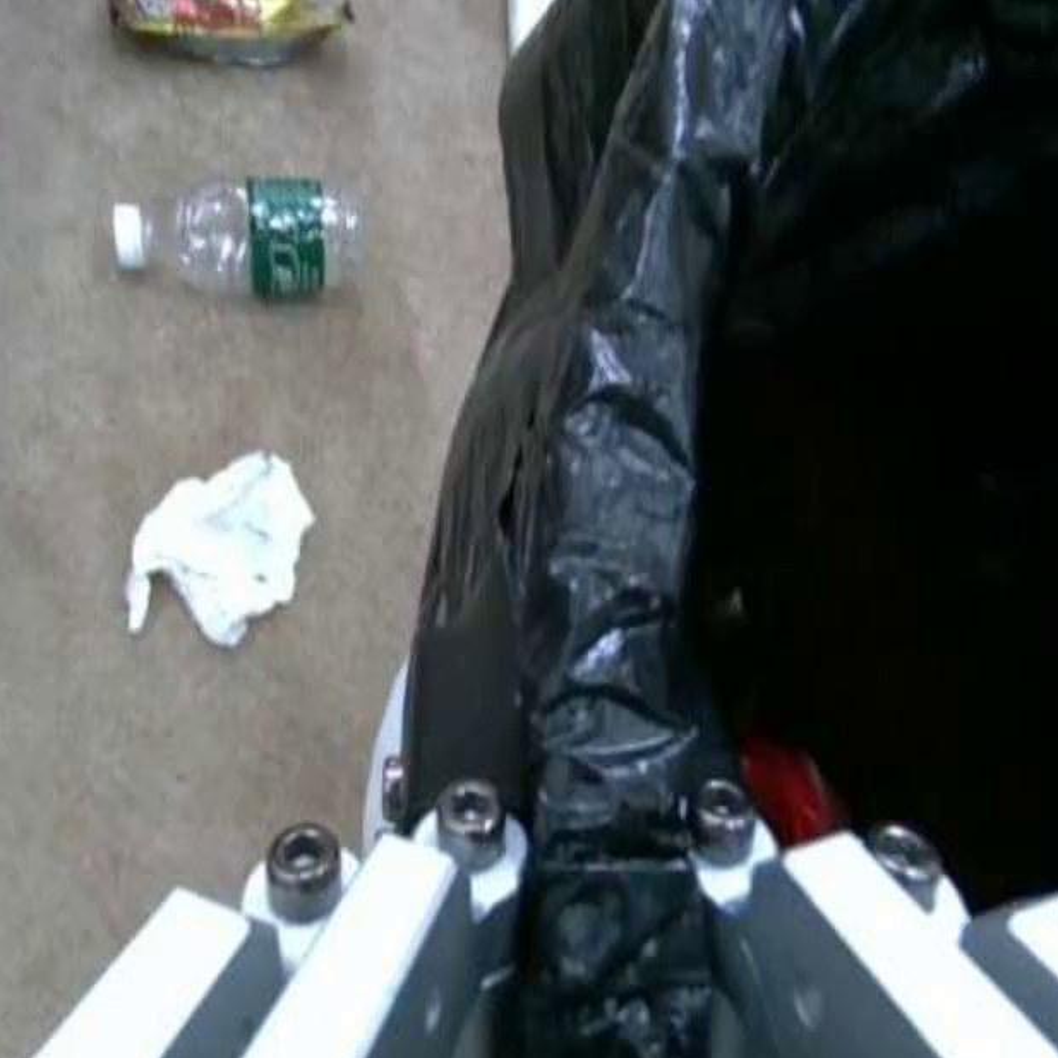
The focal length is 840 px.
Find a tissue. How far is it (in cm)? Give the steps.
Location: (222, 544)
Endpoints: (136, 532), (299, 558)
Span in the image = √((299 − 136)² + (558 − 532)²) = 165 px
Actual span ≈ 10.2 cm
Distance from the camera = focal length × actual span / span in the image = 840 × 10.2 / 165 = 51.9 cm
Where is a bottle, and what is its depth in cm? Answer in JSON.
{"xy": [240, 237], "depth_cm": 58.1}
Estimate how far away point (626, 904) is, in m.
0.092
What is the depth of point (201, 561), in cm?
52.4
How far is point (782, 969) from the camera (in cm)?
8.5
